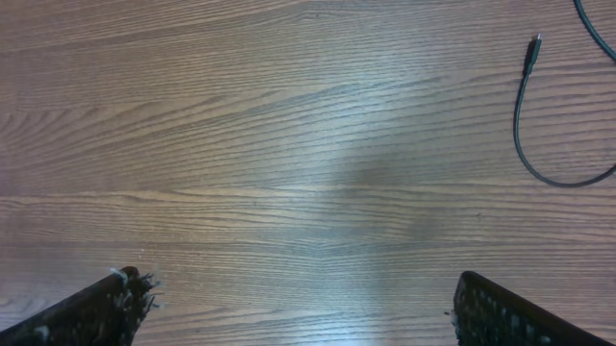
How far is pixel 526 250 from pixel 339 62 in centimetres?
30.5

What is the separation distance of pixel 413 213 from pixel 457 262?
77mm

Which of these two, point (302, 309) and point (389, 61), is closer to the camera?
point (389, 61)

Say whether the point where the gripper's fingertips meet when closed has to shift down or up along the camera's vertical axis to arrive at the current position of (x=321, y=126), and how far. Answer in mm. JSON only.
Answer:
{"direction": "up", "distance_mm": 90}

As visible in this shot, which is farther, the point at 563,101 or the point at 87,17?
the point at 87,17

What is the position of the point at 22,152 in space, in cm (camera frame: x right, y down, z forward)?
(-42.0, -2.9, 45.9)

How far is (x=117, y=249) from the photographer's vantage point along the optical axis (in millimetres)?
446

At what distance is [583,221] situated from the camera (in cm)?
33.9

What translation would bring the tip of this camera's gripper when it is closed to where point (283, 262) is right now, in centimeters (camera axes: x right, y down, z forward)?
(-2.8, 8.3, 30.9)

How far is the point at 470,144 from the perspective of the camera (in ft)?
1.156

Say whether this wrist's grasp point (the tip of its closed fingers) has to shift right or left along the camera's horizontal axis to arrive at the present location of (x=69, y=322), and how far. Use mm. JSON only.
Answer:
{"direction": "left", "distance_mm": 48}

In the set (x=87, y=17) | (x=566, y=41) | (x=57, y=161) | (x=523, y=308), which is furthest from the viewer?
(x=57, y=161)

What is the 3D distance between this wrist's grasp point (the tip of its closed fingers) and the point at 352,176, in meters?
0.291

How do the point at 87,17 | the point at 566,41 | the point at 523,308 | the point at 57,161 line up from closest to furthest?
the point at 523,308
the point at 566,41
the point at 87,17
the point at 57,161

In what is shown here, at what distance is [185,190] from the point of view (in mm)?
419

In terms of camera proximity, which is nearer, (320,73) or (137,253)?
(320,73)

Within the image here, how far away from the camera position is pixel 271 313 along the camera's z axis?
1.356ft

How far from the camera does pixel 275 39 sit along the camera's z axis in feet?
1.248

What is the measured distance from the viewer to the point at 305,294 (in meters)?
0.403

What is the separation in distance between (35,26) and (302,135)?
1.360ft

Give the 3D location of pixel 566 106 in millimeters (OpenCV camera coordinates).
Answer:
(281, -70, 332)

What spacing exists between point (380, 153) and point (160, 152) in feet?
0.950

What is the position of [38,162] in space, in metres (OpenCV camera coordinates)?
(-0.393, -0.013, 0.456)

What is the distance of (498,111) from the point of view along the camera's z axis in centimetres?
34.5

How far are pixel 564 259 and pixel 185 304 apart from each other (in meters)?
0.475

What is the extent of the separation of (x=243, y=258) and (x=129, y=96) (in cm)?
26.7

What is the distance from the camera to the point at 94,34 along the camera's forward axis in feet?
1.386
